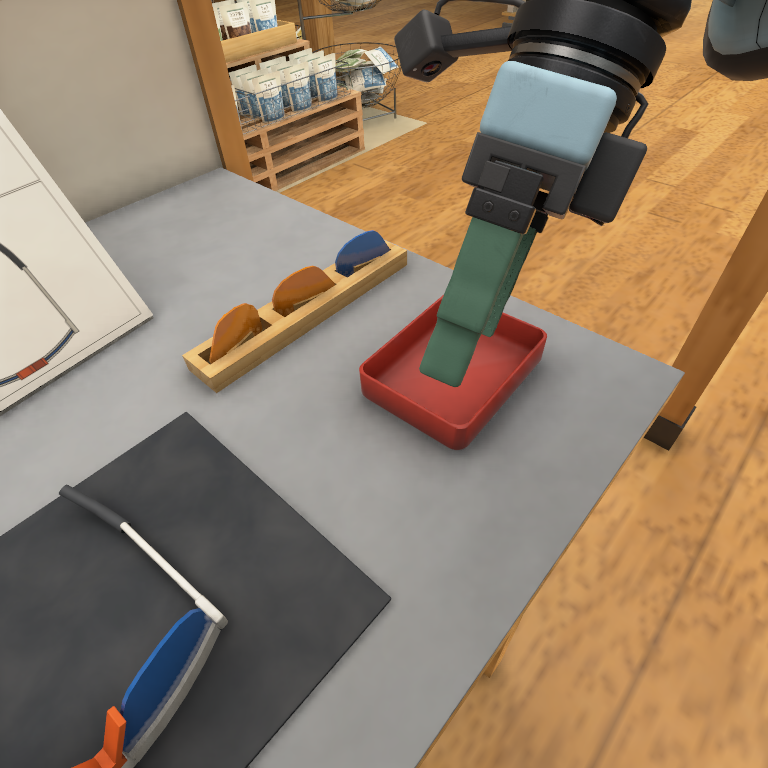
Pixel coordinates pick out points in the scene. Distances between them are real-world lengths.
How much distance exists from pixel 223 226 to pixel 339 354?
0.927 ft

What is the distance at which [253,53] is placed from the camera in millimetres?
2561

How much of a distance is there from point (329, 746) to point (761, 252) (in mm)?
1158

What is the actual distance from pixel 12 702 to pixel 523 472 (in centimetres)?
32.2

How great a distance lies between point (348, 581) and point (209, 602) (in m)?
0.079

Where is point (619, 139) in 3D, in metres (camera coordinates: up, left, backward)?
(0.110, -0.106, -0.222)

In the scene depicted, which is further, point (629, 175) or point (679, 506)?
point (679, 506)

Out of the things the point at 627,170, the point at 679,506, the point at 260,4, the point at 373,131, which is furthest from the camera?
the point at 373,131

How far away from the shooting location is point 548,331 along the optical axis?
17.52 inches

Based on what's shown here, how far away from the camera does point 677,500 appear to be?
1.289 metres

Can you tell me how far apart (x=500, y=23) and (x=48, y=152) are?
5913 mm

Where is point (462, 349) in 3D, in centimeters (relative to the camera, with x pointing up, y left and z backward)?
(1.6, -3.5, -22.1)

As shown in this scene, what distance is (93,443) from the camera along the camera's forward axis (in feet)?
1.237

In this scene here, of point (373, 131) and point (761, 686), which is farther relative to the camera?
point (373, 131)

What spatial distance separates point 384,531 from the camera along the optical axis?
0.318 m

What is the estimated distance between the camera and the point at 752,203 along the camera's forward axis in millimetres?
2338

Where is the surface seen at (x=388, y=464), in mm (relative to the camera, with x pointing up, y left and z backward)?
(-58, -3, -353)

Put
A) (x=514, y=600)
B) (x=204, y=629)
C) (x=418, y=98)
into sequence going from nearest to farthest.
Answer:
(x=204, y=629), (x=514, y=600), (x=418, y=98)

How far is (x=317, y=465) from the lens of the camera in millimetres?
355

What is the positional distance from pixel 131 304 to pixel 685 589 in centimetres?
127.5

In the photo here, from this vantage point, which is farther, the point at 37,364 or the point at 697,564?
the point at 697,564

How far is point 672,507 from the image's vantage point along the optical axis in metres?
1.276

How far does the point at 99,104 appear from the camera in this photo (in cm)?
57.6
